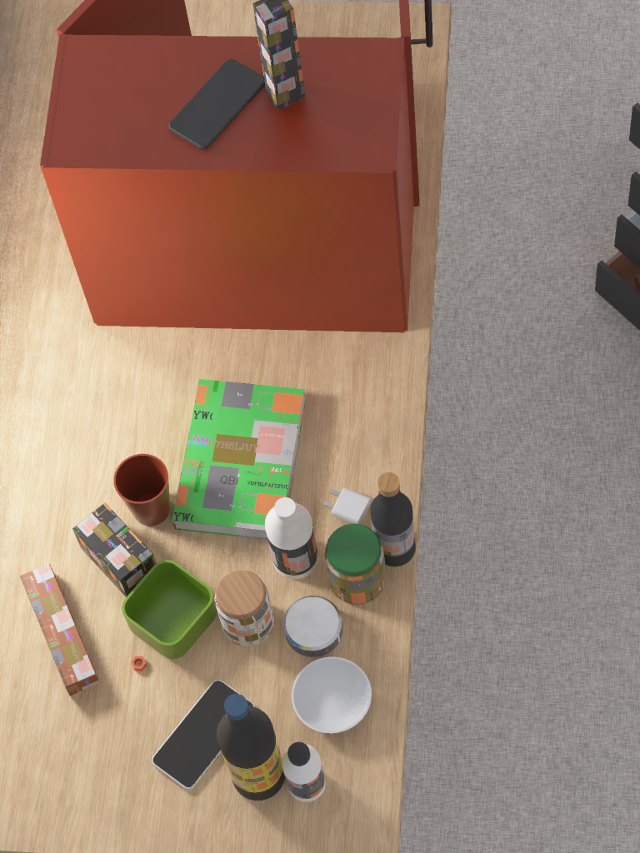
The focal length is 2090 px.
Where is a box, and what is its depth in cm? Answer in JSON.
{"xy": [59, 630], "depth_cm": 301.9}
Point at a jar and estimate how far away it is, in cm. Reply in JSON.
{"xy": [244, 608], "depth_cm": 292.7}
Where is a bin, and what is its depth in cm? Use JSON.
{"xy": [169, 609], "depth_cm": 306.0}
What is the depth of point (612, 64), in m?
4.398
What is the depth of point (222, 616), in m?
2.944
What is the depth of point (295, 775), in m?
2.825
